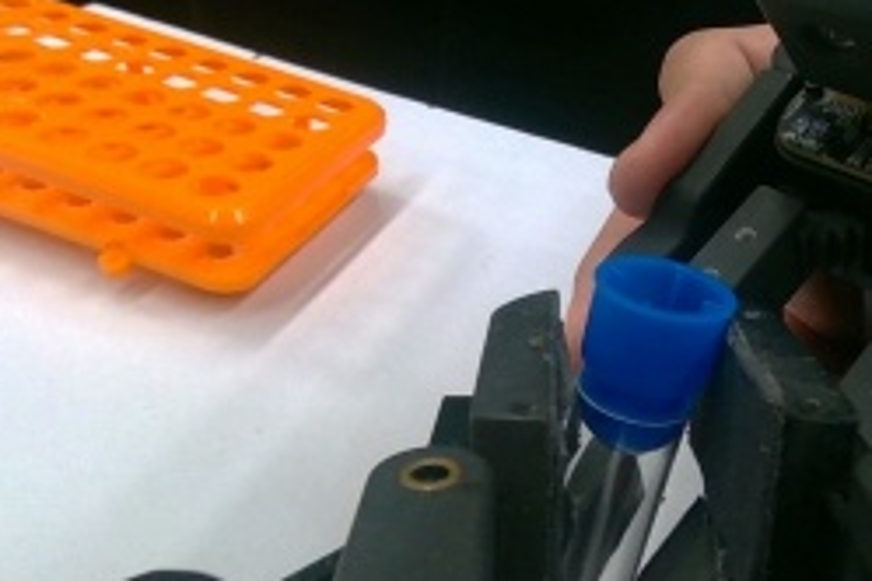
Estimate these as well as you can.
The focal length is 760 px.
Q: how long the blue cap at [635, 390] in real life
Give it in inches.
A: Approx. 0.9 inches
Q: Does the blue cap at [635, 390] surpass 1 inch in width?
A: No
Q: Which one's nearer, the blue-capped tube at [660, 341] or the orange rack at [134, 141]?
A: The blue-capped tube
Q: Find the depth of the blue cap at [635, 390]. Give it in inches.
A: Approx. 3.5 inches
